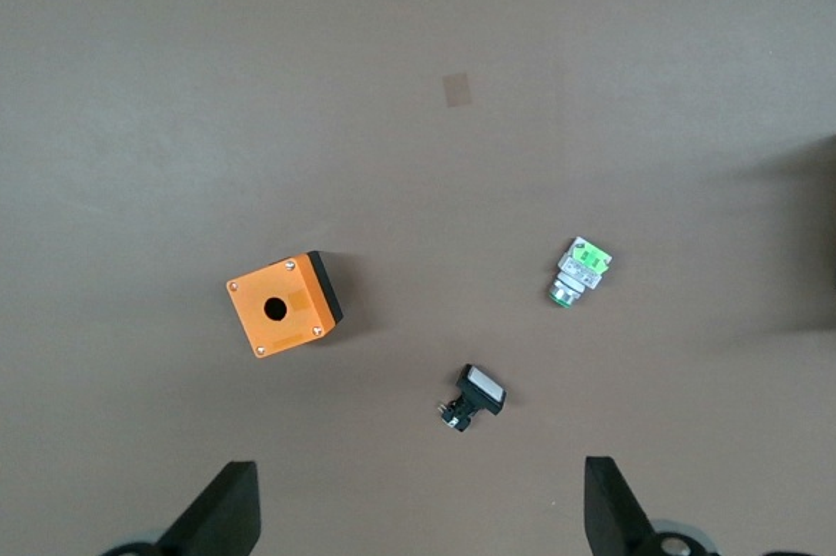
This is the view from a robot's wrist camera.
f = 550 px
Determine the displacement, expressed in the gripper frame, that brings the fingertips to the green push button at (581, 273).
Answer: right 12.3 centimetres, up 2.2 centimetres, forward 35.3 centimetres
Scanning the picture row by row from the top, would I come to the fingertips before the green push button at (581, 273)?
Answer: no
